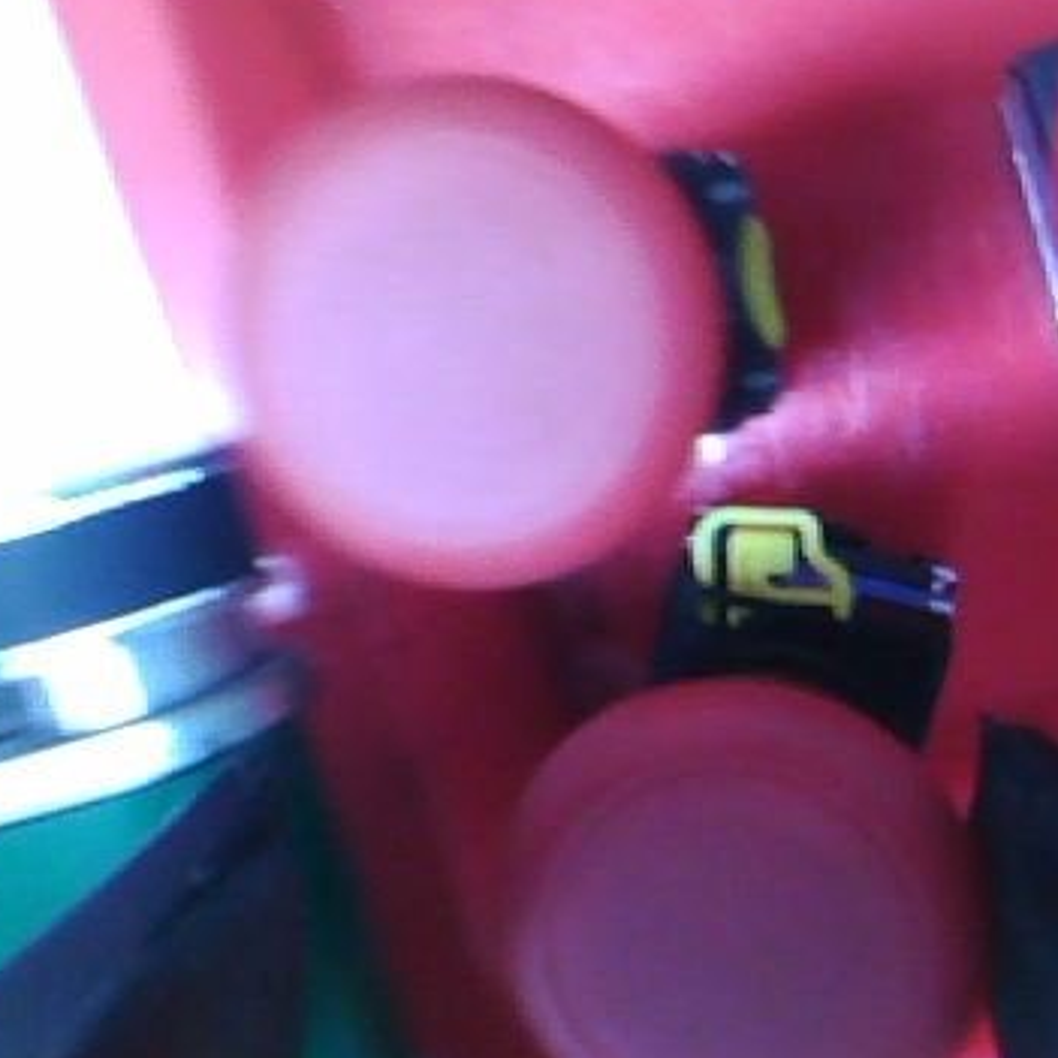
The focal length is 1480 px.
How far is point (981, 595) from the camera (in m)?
0.181
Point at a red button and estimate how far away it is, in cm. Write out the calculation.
Position in the image: (486, 336)
Edges: (482, 82), (482, 586)
Apparent size = 586 - 82 = 504 px
Real size: about 3.7 cm
Depth = focal length * real size / apparent size = 1480 * 3.7 / 504 = 10.9 cm
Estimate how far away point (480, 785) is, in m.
0.165
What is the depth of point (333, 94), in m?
0.178
